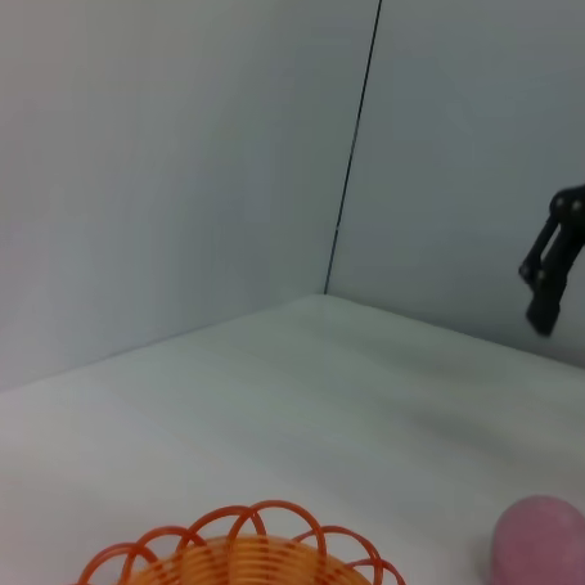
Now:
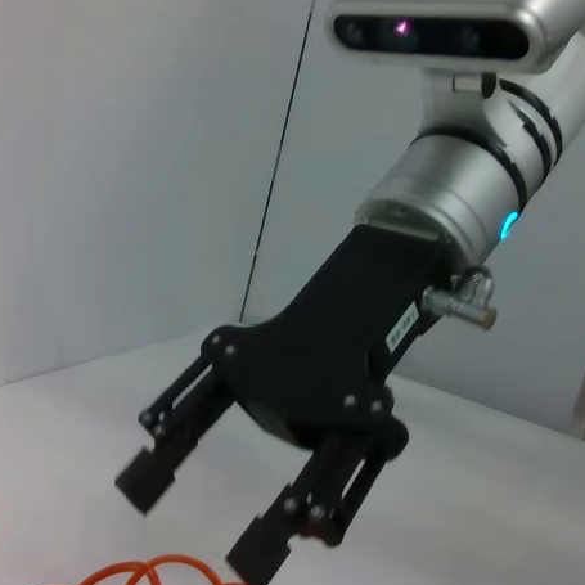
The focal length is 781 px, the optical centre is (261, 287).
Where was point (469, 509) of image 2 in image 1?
[561, 465]
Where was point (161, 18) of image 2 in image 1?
[238, 1]
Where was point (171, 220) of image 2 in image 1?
[255, 196]
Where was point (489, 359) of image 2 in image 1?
[579, 320]
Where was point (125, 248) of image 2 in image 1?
[213, 226]
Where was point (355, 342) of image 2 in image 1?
moved
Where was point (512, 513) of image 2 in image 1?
out of view
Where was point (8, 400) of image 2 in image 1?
[114, 370]
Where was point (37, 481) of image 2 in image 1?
[146, 441]
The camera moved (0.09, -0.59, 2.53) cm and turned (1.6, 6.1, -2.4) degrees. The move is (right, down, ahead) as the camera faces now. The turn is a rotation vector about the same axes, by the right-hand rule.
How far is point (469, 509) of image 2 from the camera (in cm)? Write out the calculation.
Match in image 1: (561, 465)
Lens distortion: small
Corrected for the turn = (561, 465) rotated by (-1.6, -6.1, 2.4) degrees = (463, 492)
Disparity in y = 492 - 509 = -17 px
Pixels from centre = 492 - 287 = 205 px
Depth = (focal length × move down - pixels from centre × move ahead) / disparity = (781 × (-0.59) - 205 × 2.53) / (-17) = (-460.79 - 518.65) / (-17) = -979.44 / (-17) = 57.6 cm
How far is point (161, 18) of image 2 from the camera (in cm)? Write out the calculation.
Match in image 1: (238, 1)
Lens distortion: small
Corrected for the turn = (238, 1) rotated by (-1.6, -6.1, 2.4) degrees = (166, 21)
Disparity in x = 166 - 161 = 5 px, too small to triangulate
Depth by eye ≈ 63.0 cm
